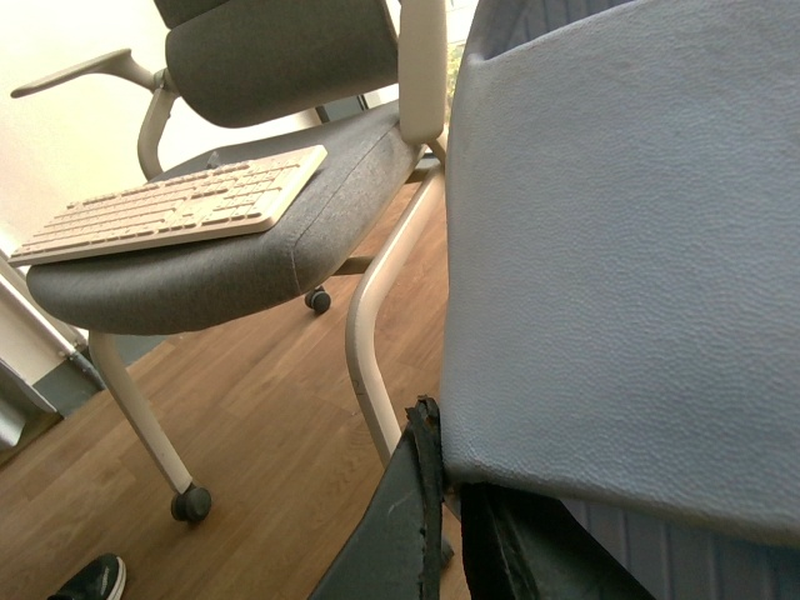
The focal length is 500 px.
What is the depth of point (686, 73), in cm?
6.4
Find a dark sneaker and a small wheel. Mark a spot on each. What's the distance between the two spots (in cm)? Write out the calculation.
Dark sneaker: at (101, 580), depth ~ 74.5 cm
Small wheel: at (190, 505), depth ~ 81.5 cm
Offset in the image plane ~ 13.5 cm
Depth offset = 81.5 - 74.5 = 7.0 cm
Total distance = sqrt(offset in the image plane**2 + depth offset**2) = sqrt(13.5**2 + 7.0**2) = 15.2 cm
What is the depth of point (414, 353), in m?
1.003
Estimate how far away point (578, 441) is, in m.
0.063
